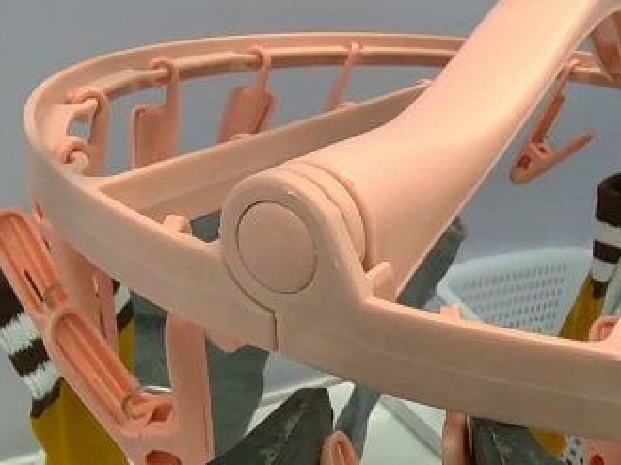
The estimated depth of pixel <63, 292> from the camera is 18.6 cm.
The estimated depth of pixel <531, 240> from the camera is 74.2 cm.
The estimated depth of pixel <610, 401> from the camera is 10.6 cm.
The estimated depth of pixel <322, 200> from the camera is 12.2 cm.
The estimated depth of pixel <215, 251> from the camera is 13.6 cm.
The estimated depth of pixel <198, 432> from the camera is 16.2 cm.
